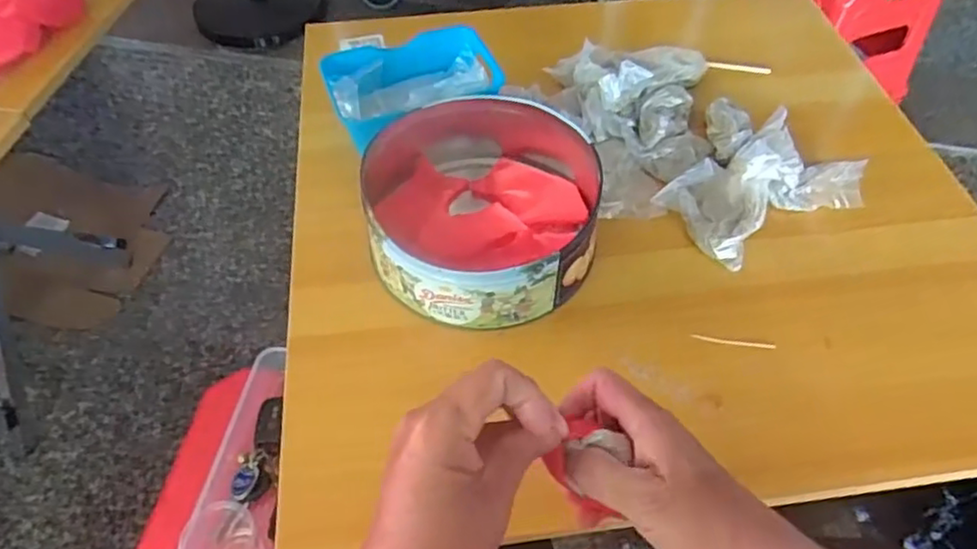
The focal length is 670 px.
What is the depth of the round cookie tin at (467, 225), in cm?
53.8
